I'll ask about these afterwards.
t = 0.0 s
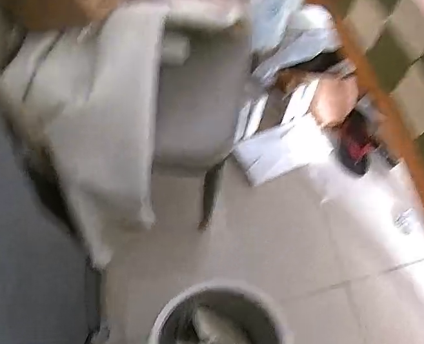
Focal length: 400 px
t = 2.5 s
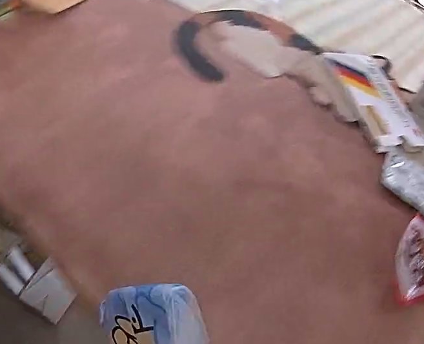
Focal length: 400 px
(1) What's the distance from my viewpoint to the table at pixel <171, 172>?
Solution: Approx. 334 mm.
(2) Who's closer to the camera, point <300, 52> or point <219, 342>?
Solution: Point <219, 342>.
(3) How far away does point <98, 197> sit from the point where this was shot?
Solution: Approx. 312 mm.
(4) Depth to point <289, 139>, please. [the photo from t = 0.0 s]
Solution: Approx. 1090 mm.
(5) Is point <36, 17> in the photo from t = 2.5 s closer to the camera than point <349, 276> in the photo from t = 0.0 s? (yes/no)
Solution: Yes.
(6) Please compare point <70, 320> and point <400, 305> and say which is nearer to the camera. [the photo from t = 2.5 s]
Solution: Point <400, 305>.
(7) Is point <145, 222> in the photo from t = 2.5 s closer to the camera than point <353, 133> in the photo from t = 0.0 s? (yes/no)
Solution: Yes.
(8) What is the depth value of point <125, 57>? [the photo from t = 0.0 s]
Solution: Approx. 504 mm.
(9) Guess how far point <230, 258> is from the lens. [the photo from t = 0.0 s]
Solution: Approx. 955 mm.
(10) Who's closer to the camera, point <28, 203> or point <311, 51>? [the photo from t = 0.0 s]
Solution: Point <28, 203>.
